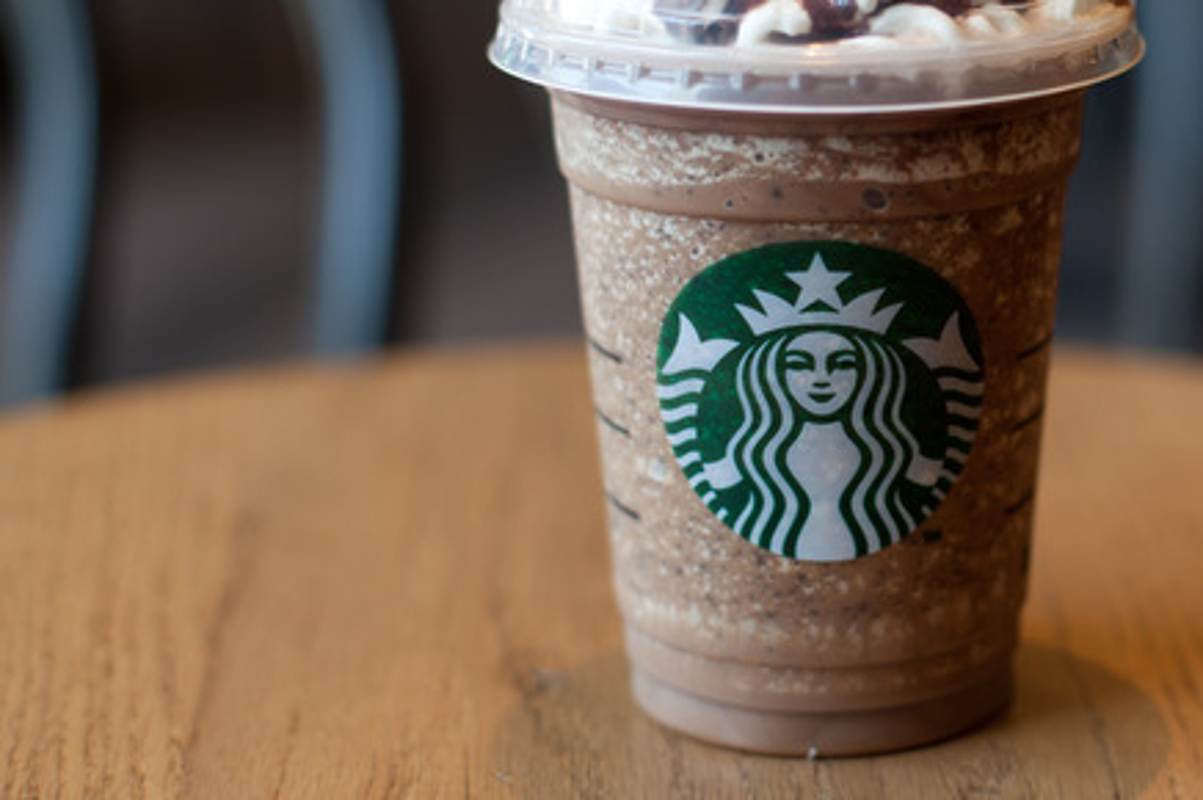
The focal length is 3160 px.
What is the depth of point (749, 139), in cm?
48.2
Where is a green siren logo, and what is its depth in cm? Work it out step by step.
Pixel: (820, 395)
Endpoints: (663, 329), (967, 453)
Span in pixels = sqrt((967 - 663)**2 + (453 - 329)**2) = 328 px
True span ~ 5.2 cm
Depth = focal length * true span / span in pixels = 3160 * 5.2 / 328 = 50.1 cm
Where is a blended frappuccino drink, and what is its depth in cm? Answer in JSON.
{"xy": [815, 211], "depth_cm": 48.5}
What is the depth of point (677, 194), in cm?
48.9
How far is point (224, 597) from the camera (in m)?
0.576
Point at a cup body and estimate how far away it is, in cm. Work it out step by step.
Pixel: (818, 406)
Endpoints: (812, 114), (823, 748)
Span in pixels = sqrt((823 - 812)**2 + (748 - 114)**2) = 634 px
True span ~ 10.1 cm
Depth = focal length * true span / span in pixels = 3160 * 10.1 / 634 = 50.3 cm
